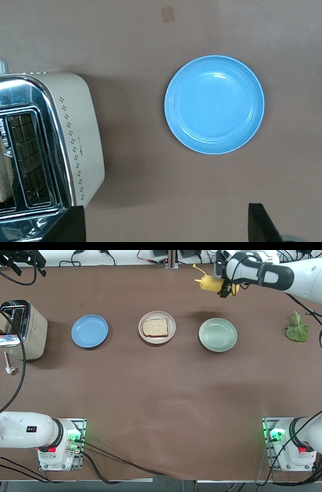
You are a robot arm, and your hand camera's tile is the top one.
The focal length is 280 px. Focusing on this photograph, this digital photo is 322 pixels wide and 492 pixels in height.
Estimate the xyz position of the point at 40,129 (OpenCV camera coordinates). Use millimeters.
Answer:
(-169, 11, 407)

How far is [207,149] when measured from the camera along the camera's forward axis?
0.565 meters

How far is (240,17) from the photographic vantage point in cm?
52.5

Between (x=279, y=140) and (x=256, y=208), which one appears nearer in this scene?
(x=256, y=208)

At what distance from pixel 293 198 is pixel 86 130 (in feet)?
1.499

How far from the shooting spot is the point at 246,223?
0.607m

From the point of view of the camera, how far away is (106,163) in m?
0.601

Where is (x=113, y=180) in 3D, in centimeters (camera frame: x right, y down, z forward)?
(-10.0, 12.7, 60.8)

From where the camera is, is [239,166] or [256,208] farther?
[239,166]

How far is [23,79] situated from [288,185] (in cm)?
54.0

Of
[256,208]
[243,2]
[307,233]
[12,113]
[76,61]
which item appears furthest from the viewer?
[307,233]

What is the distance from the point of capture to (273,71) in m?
0.540

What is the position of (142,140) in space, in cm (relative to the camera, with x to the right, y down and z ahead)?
(-3.8, 4.1, 58.7)

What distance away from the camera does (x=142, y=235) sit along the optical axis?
628 millimetres

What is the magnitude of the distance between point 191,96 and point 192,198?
0.731 feet

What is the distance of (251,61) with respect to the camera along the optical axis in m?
0.539

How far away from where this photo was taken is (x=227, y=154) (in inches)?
22.82

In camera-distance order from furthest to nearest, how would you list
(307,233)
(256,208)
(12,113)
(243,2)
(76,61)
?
(307,233)
(76,61)
(243,2)
(12,113)
(256,208)

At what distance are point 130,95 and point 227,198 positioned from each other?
0.304 m

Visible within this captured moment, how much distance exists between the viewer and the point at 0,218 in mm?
434

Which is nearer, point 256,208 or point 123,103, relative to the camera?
point 256,208

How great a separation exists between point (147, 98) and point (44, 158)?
0.229 m

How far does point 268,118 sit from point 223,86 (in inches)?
4.71
